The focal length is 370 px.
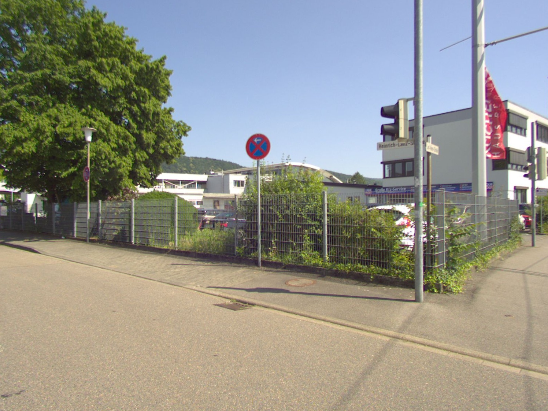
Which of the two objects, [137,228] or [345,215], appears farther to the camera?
[137,228]

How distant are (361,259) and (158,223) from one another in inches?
293

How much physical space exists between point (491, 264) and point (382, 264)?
2866mm

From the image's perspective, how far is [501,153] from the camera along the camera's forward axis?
14501 mm

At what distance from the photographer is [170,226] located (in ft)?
39.8

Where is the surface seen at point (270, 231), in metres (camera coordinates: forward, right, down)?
(8.88, -0.11, 0.61)

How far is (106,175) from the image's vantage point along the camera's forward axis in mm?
16135

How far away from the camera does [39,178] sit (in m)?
16.1

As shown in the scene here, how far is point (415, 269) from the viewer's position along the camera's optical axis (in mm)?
7342

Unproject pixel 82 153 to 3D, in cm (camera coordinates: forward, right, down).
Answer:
(1445, -794, -209)

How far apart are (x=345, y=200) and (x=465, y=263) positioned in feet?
8.25

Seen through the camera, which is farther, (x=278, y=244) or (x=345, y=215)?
(x=278, y=244)

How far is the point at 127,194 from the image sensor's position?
14.4 m

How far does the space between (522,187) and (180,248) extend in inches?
1509

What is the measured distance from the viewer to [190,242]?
10292mm

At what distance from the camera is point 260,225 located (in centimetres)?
871

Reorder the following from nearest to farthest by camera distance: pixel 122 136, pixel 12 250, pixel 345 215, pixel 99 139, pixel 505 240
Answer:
1. pixel 345 215
2. pixel 505 240
3. pixel 12 250
4. pixel 122 136
5. pixel 99 139

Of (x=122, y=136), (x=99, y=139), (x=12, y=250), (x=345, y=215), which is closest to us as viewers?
(x=345, y=215)

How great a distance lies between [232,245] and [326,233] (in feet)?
9.07

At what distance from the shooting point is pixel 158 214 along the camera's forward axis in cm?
1175

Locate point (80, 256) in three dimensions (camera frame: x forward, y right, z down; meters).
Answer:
(11.07, -6.13, 1.57)

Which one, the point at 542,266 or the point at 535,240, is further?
the point at 535,240

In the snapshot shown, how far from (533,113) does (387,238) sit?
43093 mm
